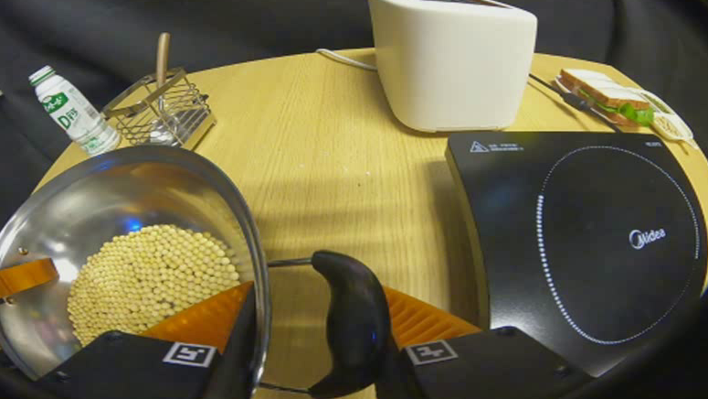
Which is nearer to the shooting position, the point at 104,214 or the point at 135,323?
the point at 135,323

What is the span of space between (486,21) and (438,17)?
42 millimetres

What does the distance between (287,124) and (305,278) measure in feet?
0.723

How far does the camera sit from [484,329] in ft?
0.393

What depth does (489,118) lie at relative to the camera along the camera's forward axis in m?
0.247

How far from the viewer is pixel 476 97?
0.225 meters

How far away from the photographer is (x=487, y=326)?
0.389ft

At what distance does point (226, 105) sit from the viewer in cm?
38.1

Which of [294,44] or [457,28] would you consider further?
[294,44]

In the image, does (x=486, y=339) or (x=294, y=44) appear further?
(x=294, y=44)

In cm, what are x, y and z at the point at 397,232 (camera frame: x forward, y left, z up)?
(21.7, -3.5, -3.0)

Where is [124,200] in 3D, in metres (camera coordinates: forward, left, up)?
(0.176, 0.195, -0.003)

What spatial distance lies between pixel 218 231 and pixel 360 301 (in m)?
0.124

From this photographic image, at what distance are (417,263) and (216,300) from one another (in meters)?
0.141

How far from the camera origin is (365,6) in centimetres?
47.6

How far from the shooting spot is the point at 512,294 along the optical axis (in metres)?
0.124

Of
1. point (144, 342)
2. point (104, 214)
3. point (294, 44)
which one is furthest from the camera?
point (294, 44)

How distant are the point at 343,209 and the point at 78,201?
0.824 feet

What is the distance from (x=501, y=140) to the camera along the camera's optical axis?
198mm

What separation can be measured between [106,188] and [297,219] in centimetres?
17.8

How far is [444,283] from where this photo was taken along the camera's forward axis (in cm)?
18.4

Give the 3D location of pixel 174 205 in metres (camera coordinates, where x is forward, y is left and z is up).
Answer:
(0.181, 0.138, -0.006)

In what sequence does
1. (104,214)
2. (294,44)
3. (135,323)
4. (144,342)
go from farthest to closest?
(294,44) → (104,214) → (135,323) → (144,342)
